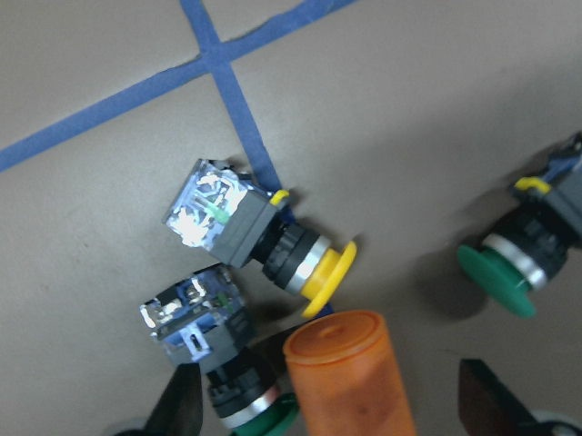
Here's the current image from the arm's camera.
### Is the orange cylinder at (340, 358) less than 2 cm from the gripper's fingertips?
yes

